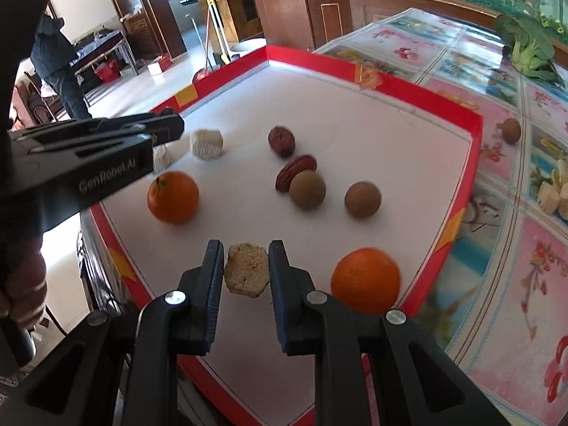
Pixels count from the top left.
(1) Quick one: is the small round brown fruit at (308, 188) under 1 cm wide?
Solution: no
